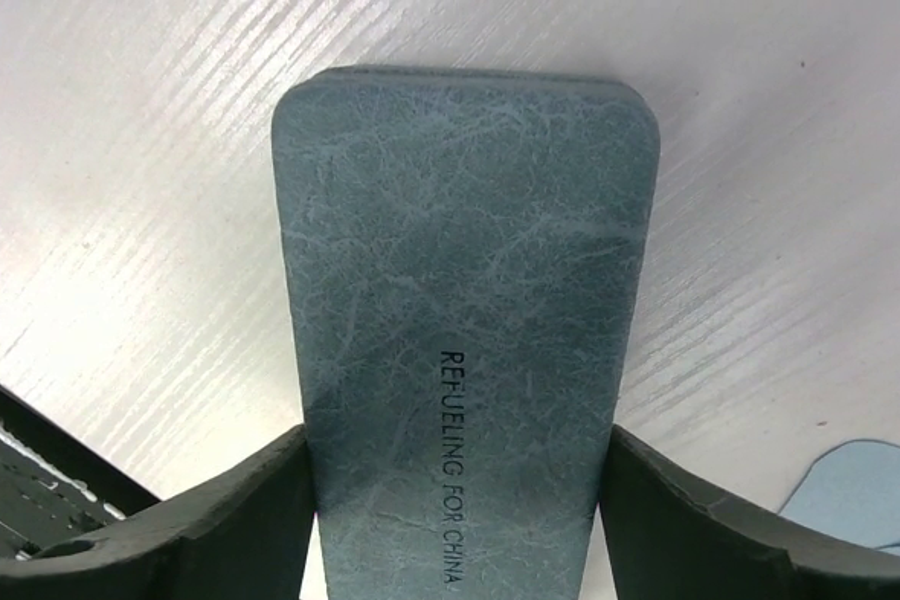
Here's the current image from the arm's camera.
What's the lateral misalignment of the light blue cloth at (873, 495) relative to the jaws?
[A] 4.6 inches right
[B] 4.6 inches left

[A]

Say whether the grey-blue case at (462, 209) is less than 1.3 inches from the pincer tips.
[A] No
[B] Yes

[A]

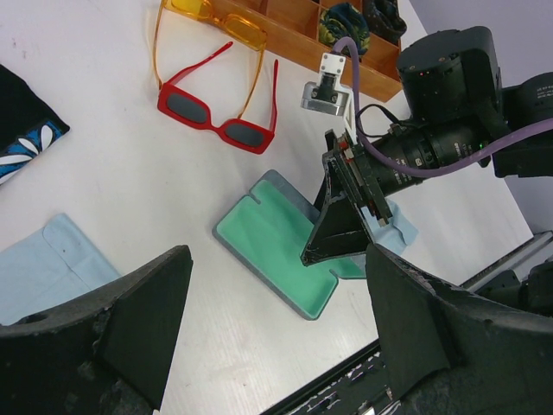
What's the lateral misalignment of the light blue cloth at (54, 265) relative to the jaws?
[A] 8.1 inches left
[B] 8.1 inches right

[A]

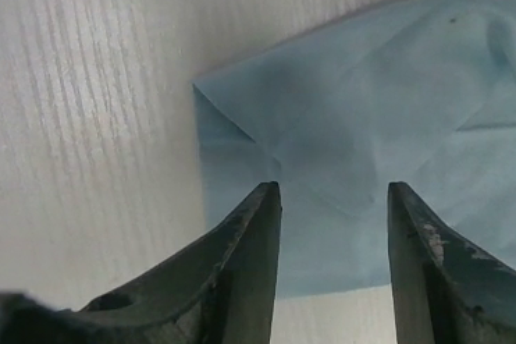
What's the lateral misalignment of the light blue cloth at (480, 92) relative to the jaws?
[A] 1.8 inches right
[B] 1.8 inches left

[A]

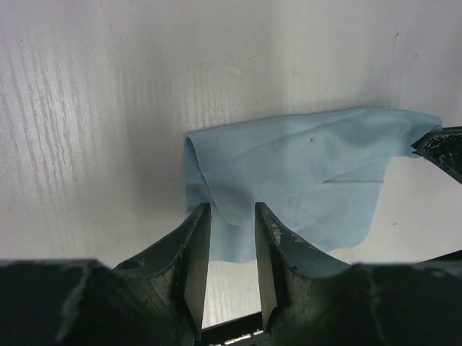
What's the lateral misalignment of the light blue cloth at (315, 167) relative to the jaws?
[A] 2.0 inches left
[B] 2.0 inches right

[B]

